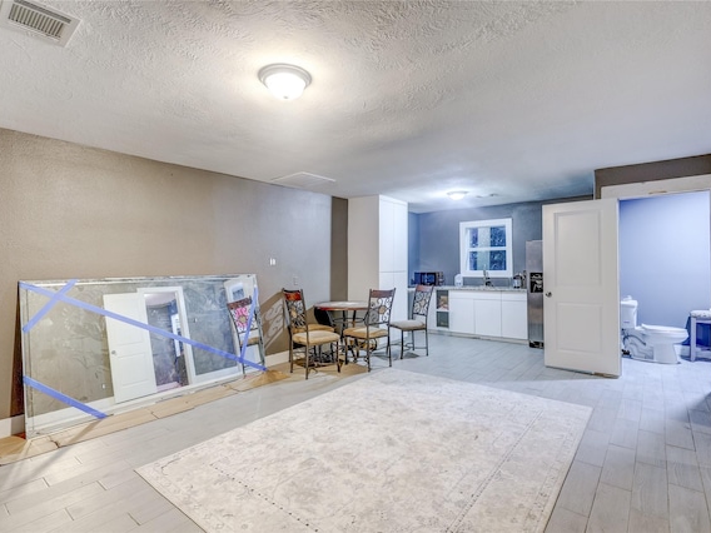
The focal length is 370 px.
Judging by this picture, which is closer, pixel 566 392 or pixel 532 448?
pixel 532 448

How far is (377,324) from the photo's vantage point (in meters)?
5.04

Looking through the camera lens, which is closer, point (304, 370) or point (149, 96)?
point (149, 96)

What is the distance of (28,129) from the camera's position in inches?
112

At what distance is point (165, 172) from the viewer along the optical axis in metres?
3.86

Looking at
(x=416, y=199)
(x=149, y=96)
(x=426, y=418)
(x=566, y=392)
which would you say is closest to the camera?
(x=149, y=96)

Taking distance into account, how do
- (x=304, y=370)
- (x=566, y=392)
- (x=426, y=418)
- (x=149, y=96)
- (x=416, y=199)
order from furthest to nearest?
(x=416, y=199), (x=304, y=370), (x=566, y=392), (x=426, y=418), (x=149, y=96)

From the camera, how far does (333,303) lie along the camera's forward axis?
543 cm

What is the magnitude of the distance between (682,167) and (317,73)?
4.11 m

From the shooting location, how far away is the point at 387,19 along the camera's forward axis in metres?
1.68

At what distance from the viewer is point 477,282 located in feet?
23.7

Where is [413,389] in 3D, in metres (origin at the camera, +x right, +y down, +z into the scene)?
(0.60, 1.29, 3.85)

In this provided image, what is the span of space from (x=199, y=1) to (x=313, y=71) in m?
0.71

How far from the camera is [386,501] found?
6.62 ft

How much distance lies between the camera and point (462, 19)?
5.54ft

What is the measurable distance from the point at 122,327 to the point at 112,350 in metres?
0.23

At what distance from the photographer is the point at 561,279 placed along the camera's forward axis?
4645 millimetres

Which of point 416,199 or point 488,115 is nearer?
point 488,115

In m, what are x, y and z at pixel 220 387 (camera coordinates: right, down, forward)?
(-1.47, 1.31, 3.92)

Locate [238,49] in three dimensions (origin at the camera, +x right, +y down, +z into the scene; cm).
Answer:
(-61, -113, 188)

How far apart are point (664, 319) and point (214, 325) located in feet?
20.2

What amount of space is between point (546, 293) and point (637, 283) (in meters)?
1.98

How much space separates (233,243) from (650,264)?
5922 millimetres
